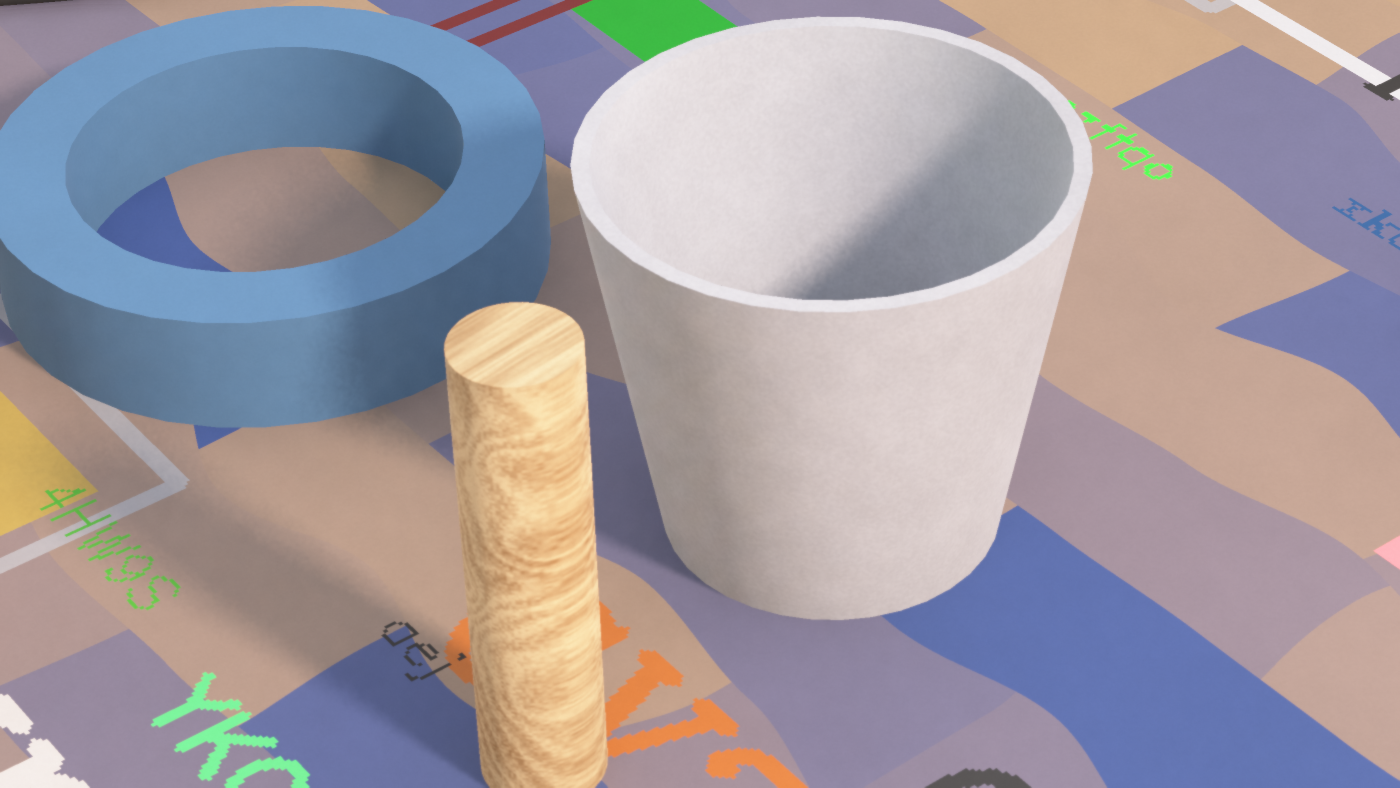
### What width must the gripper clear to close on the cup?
About 77 mm

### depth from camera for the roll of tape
About 618 mm

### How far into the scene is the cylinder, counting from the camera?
About 519 mm

